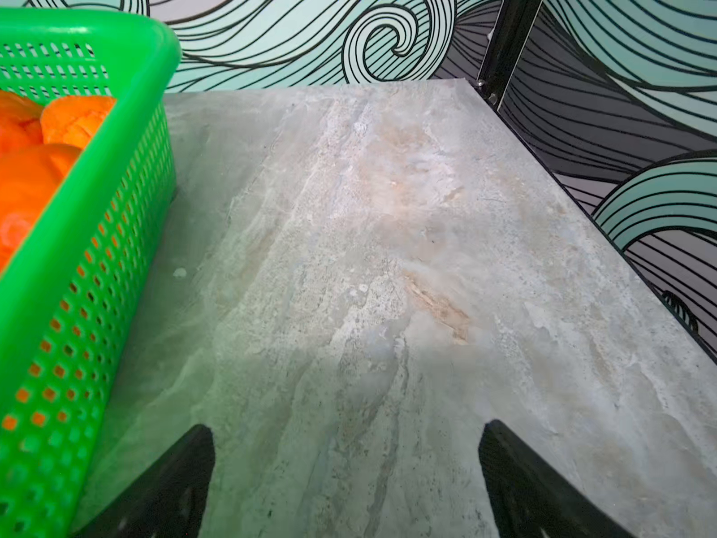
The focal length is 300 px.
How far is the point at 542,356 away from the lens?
0.189 metres

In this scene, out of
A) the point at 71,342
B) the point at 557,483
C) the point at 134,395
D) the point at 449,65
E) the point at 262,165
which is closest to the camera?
the point at 557,483

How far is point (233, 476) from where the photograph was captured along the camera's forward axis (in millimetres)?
133

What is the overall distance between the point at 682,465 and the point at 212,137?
15.26 inches

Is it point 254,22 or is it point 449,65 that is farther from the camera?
point 449,65

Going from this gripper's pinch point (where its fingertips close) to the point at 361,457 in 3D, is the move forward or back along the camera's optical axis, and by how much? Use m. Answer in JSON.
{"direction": "forward", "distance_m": 0.050}

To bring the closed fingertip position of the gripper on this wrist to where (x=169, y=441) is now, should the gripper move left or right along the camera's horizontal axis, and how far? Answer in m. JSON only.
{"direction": "left", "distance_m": 0.083}

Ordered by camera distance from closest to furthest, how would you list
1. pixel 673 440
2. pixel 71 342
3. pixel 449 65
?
pixel 71 342
pixel 673 440
pixel 449 65

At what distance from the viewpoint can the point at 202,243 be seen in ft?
0.671

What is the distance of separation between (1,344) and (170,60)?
16.8cm

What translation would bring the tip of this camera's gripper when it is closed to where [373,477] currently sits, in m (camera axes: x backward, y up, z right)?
(-0.046, -0.040, 0.012)

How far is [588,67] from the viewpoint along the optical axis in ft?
1.005

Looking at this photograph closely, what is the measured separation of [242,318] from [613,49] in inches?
15.01

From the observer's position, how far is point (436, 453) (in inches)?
5.93

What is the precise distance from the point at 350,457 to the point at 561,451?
10.7 centimetres

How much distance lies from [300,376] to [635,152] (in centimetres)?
32.9

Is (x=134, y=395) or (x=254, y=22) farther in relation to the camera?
(x=254, y=22)

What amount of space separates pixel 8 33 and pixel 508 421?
1.239ft

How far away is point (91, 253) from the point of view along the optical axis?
0.117 metres

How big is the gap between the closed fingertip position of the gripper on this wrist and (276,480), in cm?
6.4

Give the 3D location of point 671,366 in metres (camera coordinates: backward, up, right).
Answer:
(-0.196, -0.056, 0.190)

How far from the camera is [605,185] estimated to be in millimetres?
301

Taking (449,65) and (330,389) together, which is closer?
(330,389)

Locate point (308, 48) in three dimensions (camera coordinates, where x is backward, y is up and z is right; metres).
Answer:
(-0.373, 0.258, -0.064)

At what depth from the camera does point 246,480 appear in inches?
5.24

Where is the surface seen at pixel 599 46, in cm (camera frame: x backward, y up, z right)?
(-29.6, 19.5, 22.5)

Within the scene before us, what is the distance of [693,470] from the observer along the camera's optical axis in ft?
0.533
